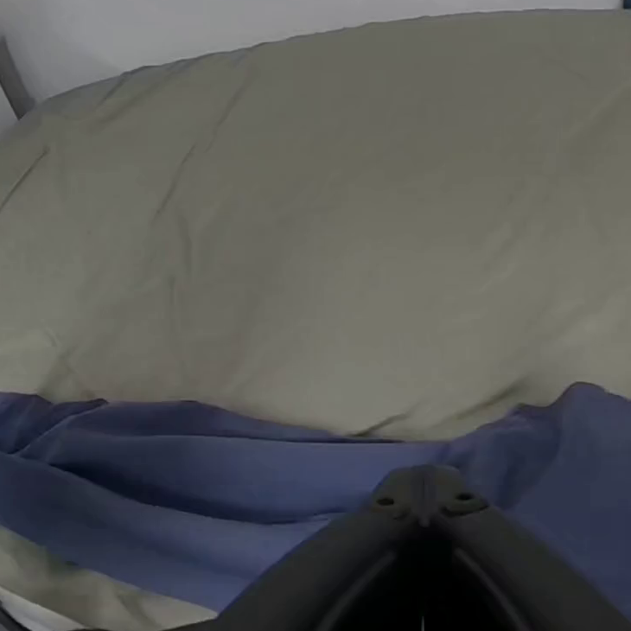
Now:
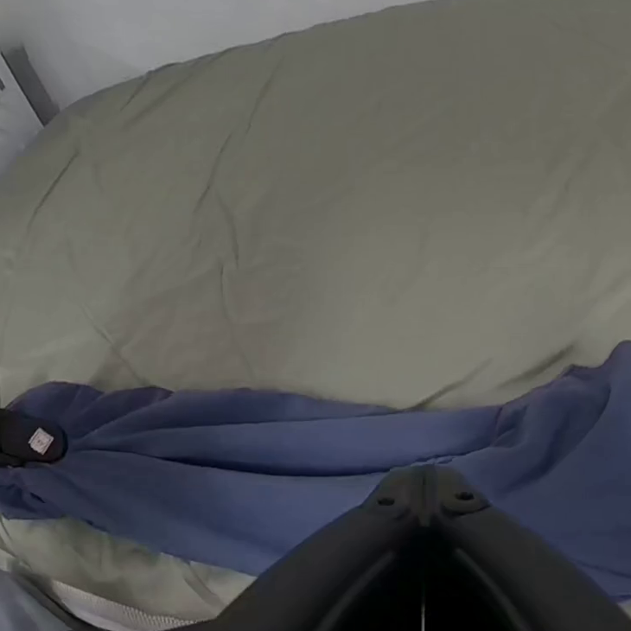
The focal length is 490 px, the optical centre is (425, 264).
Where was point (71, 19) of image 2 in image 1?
[52, 13]
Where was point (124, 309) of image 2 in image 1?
[75, 316]
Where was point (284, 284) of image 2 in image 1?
[234, 303]
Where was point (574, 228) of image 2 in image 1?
[531, 261]
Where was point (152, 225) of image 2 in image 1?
[111, 231]
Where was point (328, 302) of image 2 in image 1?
[277, 324]
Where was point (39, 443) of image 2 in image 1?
moved
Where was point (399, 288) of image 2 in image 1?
[349, 314]
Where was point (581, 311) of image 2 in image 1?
[532, 348]
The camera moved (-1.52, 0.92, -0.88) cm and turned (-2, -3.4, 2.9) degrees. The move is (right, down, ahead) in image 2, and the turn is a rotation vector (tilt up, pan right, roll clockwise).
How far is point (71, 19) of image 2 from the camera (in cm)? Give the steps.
In image 1: (52, 13)
Lens distortion: too large to triangulate
Depth ≈ 110.2 cm
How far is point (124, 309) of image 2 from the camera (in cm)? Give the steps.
In image 1: (75, 316)
Lens distortion: too large to triangulate
Depth ≈ 46.8 cm
